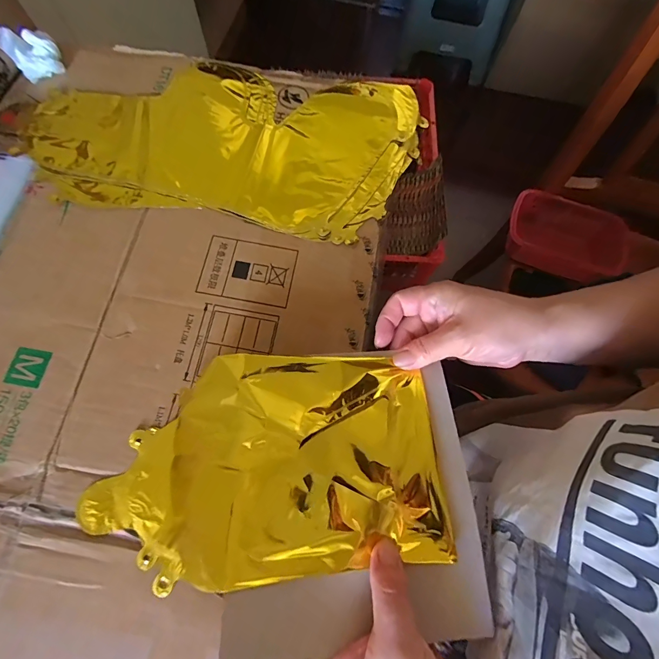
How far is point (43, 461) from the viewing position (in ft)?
0.995

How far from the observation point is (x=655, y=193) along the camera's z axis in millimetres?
750

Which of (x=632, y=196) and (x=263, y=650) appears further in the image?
(x=632, y=196)

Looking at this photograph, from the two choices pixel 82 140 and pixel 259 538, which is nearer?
pixel 259 538

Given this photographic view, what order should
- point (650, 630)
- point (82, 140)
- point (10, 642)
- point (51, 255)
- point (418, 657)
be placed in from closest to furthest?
1. point (650, 630)
2. point (418, 657)
3. point (10, 642)
4. point (51, 255)
5. point (82, 140)

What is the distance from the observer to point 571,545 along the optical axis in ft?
0.626

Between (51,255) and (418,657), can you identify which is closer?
(418,657)

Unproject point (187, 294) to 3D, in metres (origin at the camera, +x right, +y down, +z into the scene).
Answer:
(-0.139, -0.035, 0.354)

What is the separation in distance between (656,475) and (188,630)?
319mm

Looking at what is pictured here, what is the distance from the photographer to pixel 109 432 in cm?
31.2

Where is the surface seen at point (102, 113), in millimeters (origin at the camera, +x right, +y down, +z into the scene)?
(-259, -247, 414)

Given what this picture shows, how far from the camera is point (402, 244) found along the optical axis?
688 mm

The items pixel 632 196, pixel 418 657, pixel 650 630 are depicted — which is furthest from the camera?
pixel 632 196

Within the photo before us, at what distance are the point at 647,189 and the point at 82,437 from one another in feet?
3.407

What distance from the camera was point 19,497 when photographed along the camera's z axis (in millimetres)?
295

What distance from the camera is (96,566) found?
284 millimetres

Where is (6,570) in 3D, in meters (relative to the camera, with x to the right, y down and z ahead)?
(-0.251, 0.187, 0.281)

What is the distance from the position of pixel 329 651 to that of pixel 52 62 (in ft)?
2.133

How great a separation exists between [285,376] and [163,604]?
198 millimetres

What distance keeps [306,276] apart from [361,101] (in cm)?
24.1

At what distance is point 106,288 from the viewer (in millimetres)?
349

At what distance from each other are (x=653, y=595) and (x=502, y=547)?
87 mm

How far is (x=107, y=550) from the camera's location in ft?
0.941
